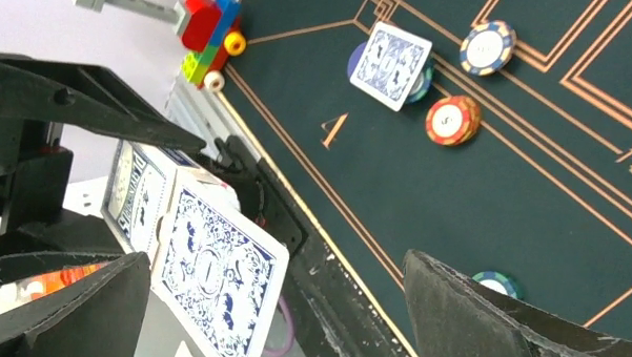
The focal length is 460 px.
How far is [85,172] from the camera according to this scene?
30.36 inches

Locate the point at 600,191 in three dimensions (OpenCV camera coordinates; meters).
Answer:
(0.195, 0.010, 0.329)

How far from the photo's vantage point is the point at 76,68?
0.236 metres

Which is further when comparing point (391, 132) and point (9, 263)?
point (391, 132)

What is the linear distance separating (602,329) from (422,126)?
211 millimetres

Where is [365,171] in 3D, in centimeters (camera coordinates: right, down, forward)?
(4.9, -0.6, 47.3)

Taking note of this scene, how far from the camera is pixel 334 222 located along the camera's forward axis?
1.630ft

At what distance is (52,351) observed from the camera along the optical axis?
0.078 metres

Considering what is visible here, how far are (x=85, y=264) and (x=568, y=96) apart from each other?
34.4 cm

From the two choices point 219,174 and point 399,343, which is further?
point 219,174

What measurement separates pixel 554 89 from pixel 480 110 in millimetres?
56

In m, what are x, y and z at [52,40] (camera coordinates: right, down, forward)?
(-0.362, -0.190, 0.605)

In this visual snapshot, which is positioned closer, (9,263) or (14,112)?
(14,112)

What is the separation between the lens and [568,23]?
0.353 m

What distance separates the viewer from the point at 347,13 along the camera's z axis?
504 mm

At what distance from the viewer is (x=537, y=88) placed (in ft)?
1.192

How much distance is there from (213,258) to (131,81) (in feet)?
2.003

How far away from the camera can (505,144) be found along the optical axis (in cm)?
37.7

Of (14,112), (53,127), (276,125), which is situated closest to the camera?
(14,112)

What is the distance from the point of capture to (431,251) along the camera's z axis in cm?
41.4

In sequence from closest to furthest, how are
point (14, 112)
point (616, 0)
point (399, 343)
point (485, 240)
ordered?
point (14, 112)
point (616, 0)
point (485, 240)
point (399, 343)

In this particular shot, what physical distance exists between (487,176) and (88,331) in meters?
0.348

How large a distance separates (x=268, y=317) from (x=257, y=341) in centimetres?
1.2
